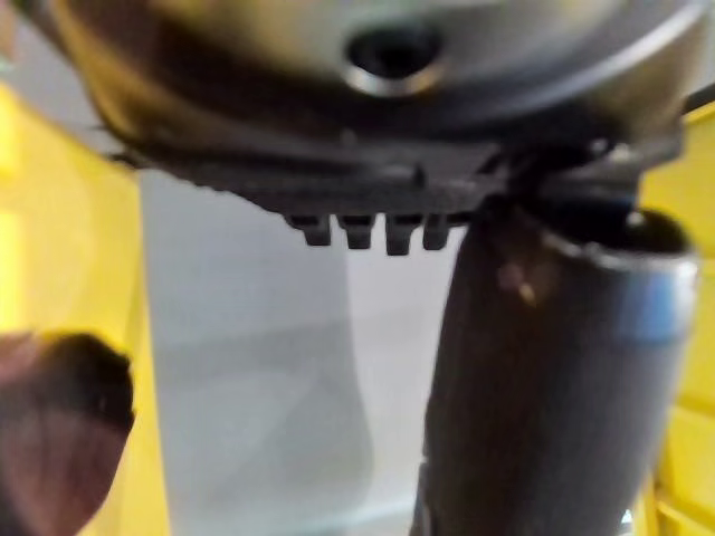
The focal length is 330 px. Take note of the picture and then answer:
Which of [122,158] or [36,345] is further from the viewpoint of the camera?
[122,158]

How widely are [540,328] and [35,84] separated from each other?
0.608 ft

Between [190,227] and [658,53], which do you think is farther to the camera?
[190,227]

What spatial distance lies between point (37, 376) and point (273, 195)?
5.4 cm

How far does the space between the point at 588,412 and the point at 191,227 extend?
16.8 cm

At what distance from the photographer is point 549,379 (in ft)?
0.154

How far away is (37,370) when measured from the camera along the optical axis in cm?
6.1

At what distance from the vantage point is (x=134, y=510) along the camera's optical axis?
100 millimetres

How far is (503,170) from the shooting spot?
5.4 cm

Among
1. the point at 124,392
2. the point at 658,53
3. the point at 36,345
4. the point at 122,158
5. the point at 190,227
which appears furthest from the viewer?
the point at 190,227

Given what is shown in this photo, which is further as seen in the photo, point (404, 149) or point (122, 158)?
point (122, 158)

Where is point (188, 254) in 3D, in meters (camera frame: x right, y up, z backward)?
(-0.088, 0.016, -0.160)

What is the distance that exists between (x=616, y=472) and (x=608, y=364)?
0.69 inches

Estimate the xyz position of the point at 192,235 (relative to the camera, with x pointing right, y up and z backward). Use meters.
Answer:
(-0.086, 0.025, -0.160)

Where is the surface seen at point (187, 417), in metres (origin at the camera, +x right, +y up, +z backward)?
(-0.092, -0.065, -0.166)

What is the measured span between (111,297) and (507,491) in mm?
101

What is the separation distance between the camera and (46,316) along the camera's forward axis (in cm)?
6.8

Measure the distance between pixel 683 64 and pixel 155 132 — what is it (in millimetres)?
75

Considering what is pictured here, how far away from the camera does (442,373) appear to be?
65mm

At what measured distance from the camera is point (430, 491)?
7.3cm

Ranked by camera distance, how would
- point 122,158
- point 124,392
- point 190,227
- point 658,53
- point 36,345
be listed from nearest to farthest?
point 658,53, point 36,345, point 124,392, point 122,158, point 190,227

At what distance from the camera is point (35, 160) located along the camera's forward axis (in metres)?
0.061

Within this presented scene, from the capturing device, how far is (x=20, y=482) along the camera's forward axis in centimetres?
5.6
